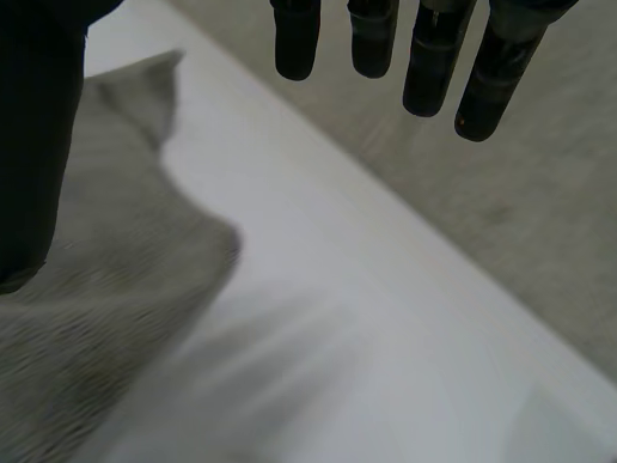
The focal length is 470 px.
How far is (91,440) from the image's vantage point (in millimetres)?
204

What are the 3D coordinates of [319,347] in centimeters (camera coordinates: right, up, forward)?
(0.8, -8.3, 33.6)

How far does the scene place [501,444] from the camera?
0.365 meters

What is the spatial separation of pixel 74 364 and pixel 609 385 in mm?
621

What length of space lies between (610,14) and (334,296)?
1.508ft

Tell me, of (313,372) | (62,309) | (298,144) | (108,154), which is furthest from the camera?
(298,144)

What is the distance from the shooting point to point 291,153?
0.607 m

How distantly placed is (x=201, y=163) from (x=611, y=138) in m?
0.471

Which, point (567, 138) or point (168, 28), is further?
point (168, 28)

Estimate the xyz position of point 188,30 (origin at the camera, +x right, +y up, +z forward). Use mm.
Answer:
(-206, 344, 803)

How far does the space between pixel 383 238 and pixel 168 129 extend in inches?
10.52

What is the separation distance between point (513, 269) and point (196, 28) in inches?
26.05

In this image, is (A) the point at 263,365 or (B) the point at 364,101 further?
(B) the point at 364,101

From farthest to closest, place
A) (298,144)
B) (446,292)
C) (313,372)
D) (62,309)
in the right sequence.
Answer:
(298,144)
(446,292)
(313,372)
(62,309)

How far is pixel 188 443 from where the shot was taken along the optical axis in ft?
0.751

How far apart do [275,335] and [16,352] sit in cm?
15.9

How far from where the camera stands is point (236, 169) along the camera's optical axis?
486 mm

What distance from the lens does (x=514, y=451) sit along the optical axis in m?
0.368

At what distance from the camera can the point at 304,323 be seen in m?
0.347

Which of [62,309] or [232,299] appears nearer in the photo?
[62,309]

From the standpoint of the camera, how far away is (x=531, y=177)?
61.8 centimetres

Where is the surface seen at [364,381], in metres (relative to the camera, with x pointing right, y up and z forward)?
(0.039, -0.106, 0.335)

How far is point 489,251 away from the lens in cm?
65.7
